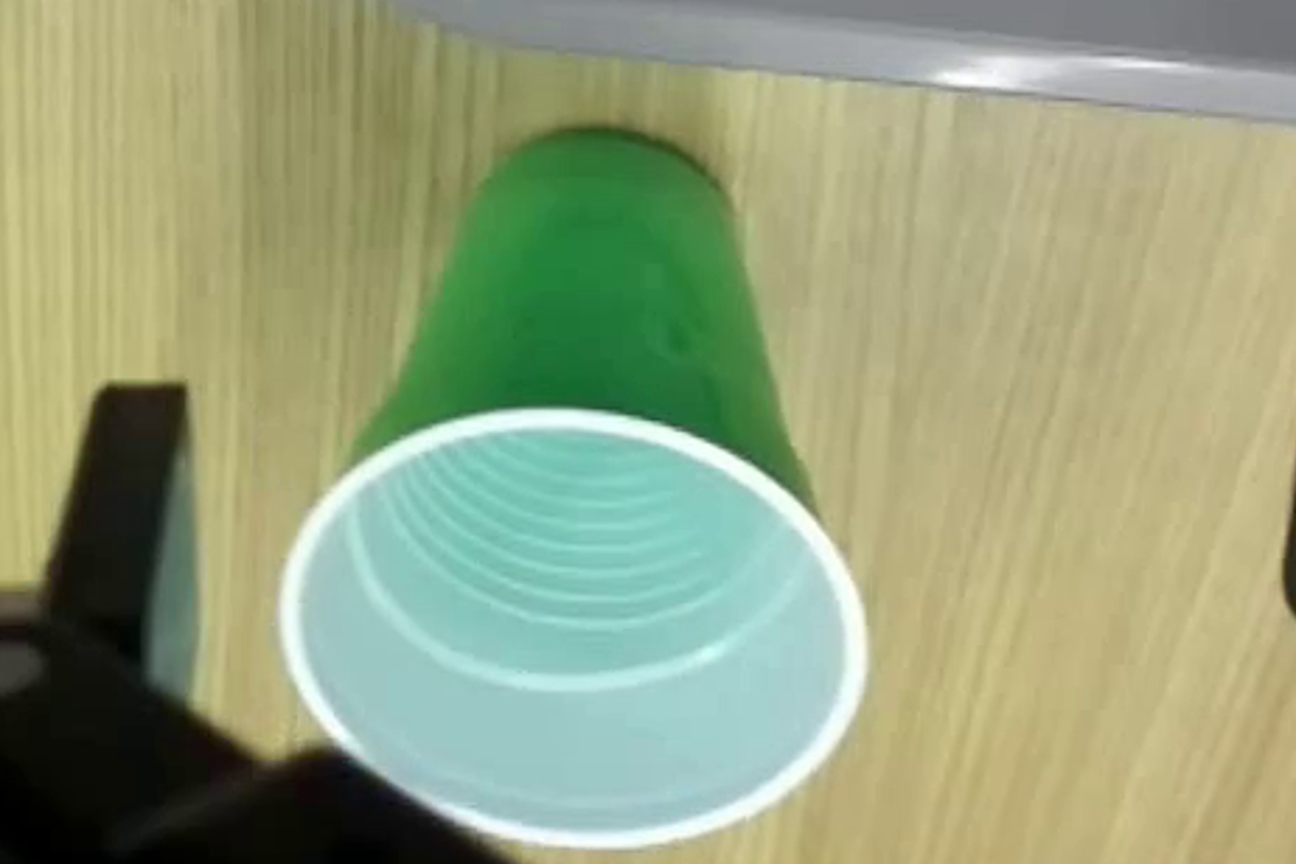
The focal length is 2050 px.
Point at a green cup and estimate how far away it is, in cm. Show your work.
Pixel: (573, 618)
Opposite edges: (451, 260), (643, 843)
Apparent size = sqrt((643 - 451)^2 + (843 - 260)^2) = 614 px
Actual size ≈ 10.6 cm
Depth = focal length * actual size / apparent size = 2050 * 10.6 / 614 = 35.4 cm
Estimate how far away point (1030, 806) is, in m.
0.489
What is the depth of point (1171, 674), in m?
0.462
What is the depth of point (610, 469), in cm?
40.9
